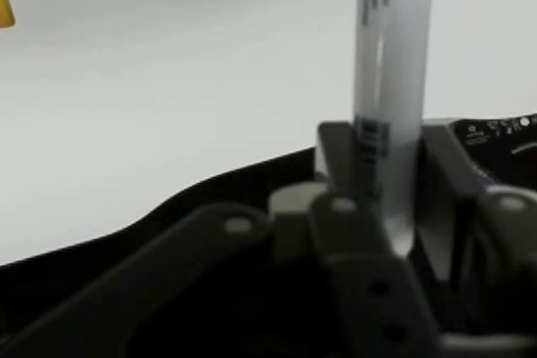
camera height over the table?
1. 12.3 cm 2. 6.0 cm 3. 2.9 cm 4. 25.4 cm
4. 25.4 cm
